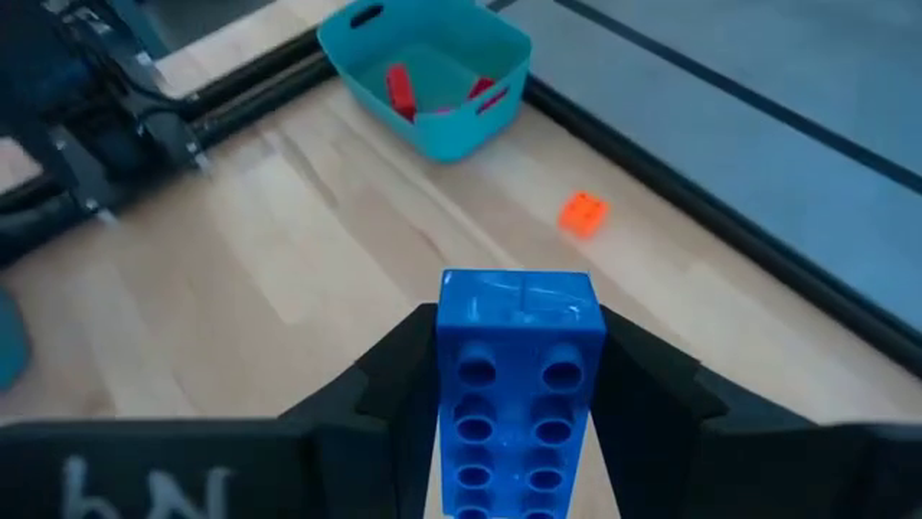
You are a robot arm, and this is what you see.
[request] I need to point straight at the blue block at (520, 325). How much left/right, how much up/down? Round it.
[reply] right 0cm; up 1cm
